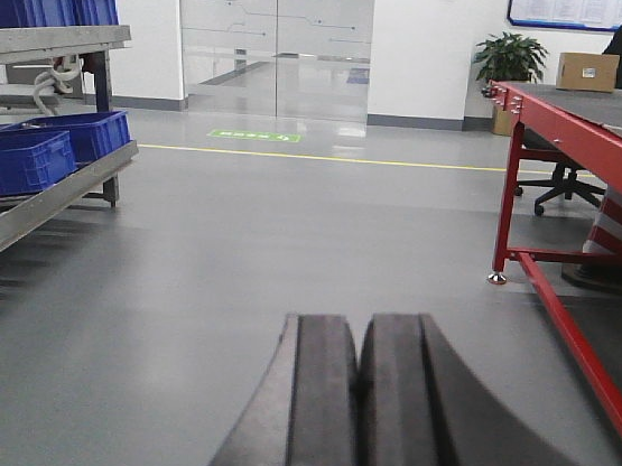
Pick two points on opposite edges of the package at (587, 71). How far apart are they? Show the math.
Physical size ≈ 23.7 cm
Edges: (558, 69), (615, 74)
Size in pixels = sqrt((615 - 558)^2 + (74 - 69)^2) = 57 px
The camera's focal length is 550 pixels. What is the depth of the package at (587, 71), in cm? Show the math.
Distance from the camera = focal length * physical size / size in pixels = 550 * 23.7 / 57 = 228.7 cm
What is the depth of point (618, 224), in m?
2.235
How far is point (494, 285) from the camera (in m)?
2.250
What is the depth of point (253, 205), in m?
2.974
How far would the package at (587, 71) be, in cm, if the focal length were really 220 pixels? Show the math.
Distance from the camera = focal length * physical size / size in pixels = 220 * 23.7 / 57 = 91.5 cm
